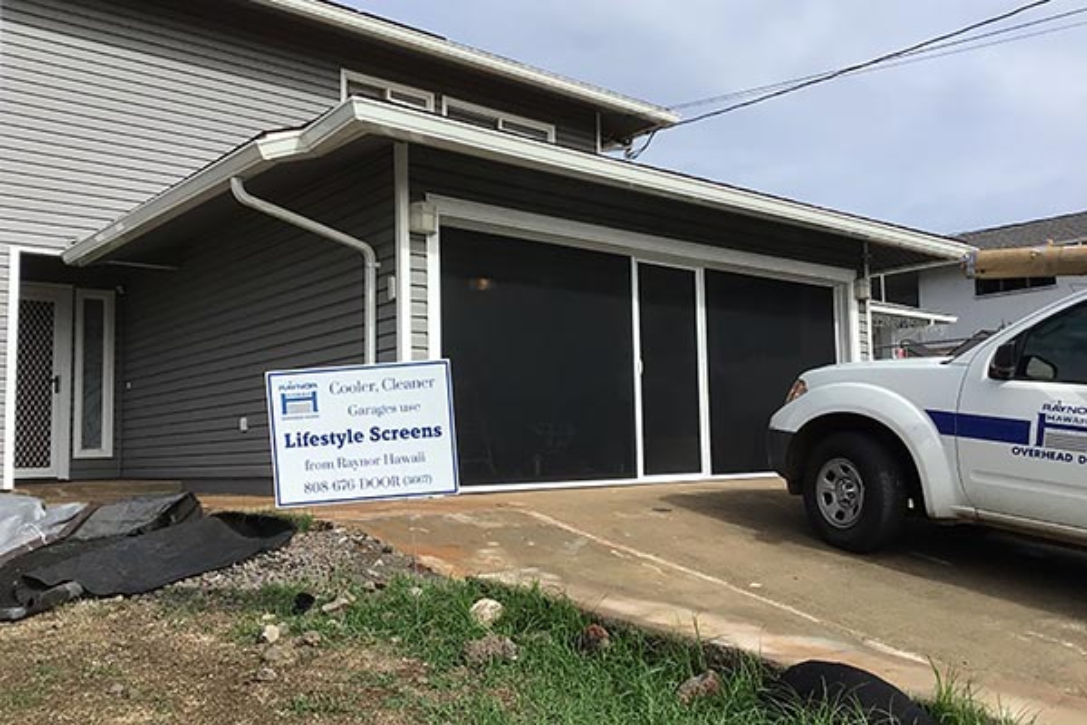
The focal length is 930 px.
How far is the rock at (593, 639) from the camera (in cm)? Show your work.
Endpoints: (579, 637), (610, 637)
Real size ≈ 13.4 cm
Size in the image = 610 - 579 = 31 px
Distance from the camera = focal length * real size / size in the image = 930 * 13.4 / 31 = 402.0 cm
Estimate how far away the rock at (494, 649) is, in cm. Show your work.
Endpoints: (463, 654), (518, 647)
Real size ≈ 23.3 cm
Size in the image = sqrt((518 - 463)^2 + (654 - 647)^2) = 55 px
Distance from the camera = focal length * real size / size in the image = 930 * 23.3 / 55 = 394.0 cm
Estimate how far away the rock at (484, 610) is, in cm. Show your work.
Endpoints: (469, 611), (504, 611)
Real size ≈ 16.5 cm
Size in the image = 504 - 469 = 35 px
Distance from the camera = focal length * real size / size in the image = 930 * 16.5 / 35 = 438.4 cm
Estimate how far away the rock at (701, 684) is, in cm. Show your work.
Endpoints: (676, 692), (720, 679)
Real size ≈ 17.6 cm
Size in the image = sqrt((720 - 676)^2 + (692 - 679)^2) = 46 px
Distance from the camera = focal length * real size / size in the image = 930 * 17.6 / 46 = 355.8 cm
